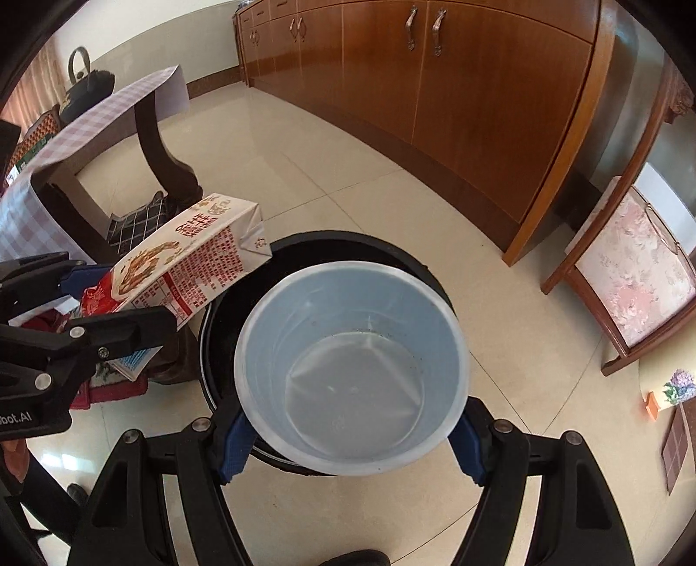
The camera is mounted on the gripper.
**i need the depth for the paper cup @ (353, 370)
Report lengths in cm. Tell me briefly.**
12.3 cm.

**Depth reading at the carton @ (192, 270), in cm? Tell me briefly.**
The carton @ (192, 270) sits about 10.9 cm away.

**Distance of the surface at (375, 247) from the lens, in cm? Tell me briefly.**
Depth: 27.6 cm.

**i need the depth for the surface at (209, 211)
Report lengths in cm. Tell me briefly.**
Estimated at 12.7 cm.

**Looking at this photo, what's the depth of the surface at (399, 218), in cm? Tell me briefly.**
It's 64.5 cm away.

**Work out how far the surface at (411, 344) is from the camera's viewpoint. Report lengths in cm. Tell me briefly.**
12.1 cm.

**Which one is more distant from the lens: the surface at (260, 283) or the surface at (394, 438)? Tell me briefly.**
The surface at (260, 283) is further.

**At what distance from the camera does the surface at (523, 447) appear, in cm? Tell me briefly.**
5.7 cm.

